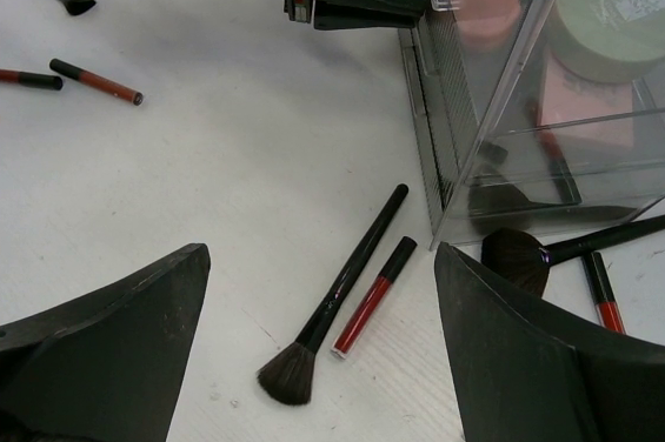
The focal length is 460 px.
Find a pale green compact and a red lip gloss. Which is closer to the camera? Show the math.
Pale green compact: pixel (624, 11), depth ≈ 26.0 cm
Red lip gloss: pixel (399, 258), depth ≈ 35.5 cm
Comparison: 26.0 < 35.5
Closer to the camera: pale green compact
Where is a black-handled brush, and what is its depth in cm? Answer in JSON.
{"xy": [513, 254], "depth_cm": 34.7}
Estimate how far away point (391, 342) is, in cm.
33.8
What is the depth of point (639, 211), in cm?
34.1
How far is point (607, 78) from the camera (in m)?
0.26
